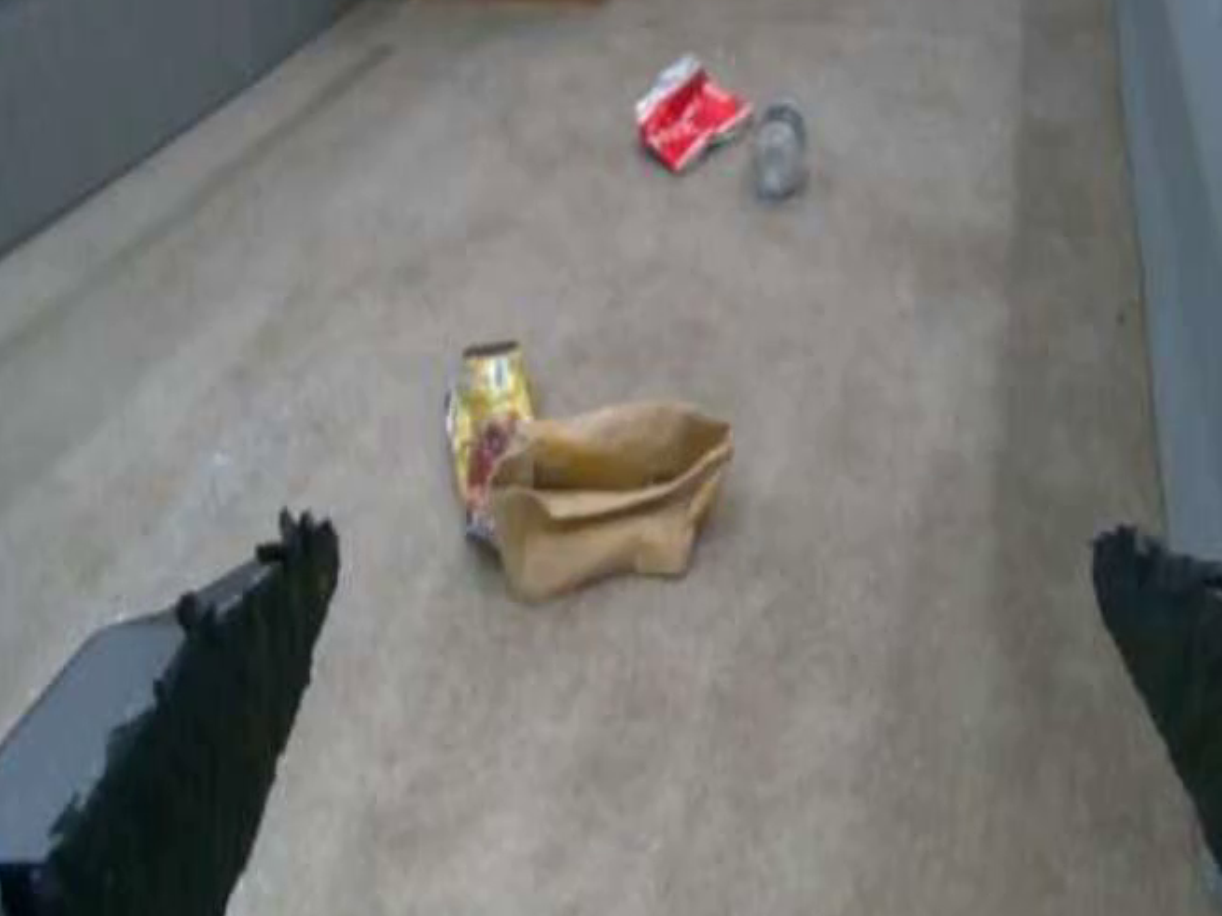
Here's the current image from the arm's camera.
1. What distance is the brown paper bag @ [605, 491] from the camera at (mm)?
669 mm
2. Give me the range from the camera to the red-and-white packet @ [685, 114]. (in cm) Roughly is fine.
114 cm
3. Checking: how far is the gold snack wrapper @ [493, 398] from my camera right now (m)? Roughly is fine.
0.78 m
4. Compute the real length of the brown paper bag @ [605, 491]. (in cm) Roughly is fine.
17 cm
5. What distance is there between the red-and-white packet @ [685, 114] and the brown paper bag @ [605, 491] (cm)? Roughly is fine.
61 cm
